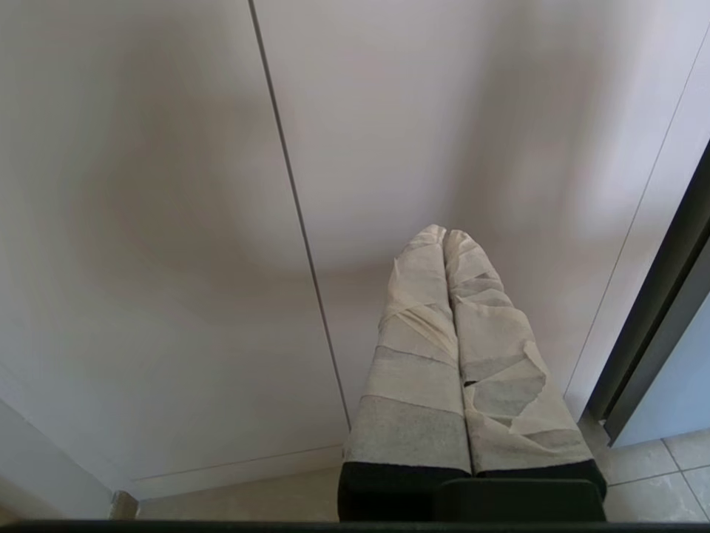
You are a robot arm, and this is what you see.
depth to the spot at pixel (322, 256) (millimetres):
632
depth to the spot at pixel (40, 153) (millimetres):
488
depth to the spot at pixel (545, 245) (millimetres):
672
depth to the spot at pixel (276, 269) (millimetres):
638
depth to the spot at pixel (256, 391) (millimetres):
828
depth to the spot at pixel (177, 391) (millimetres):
794
